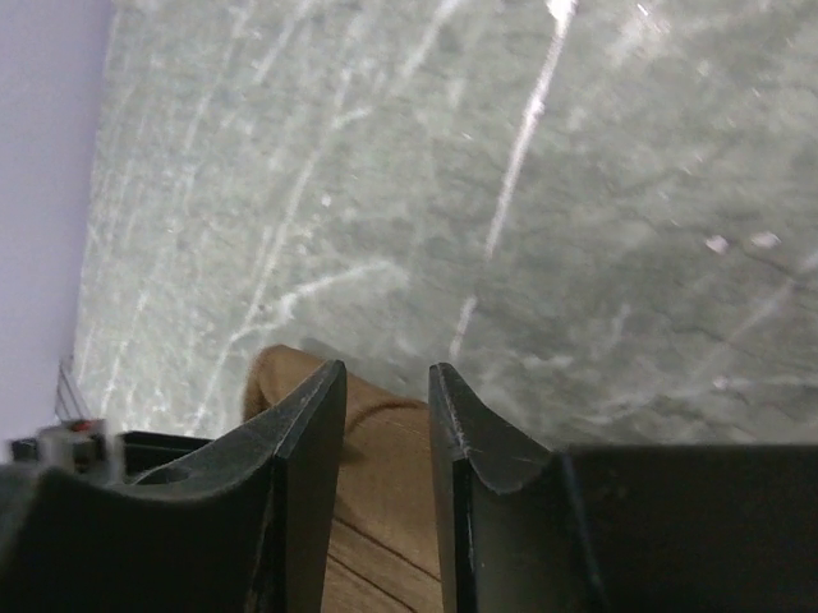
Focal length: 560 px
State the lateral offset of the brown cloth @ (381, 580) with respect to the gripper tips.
0.2 inches to the left
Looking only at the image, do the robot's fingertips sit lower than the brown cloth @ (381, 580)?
no
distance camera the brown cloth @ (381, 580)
approximately 9.1 inches
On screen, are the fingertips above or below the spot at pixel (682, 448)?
above
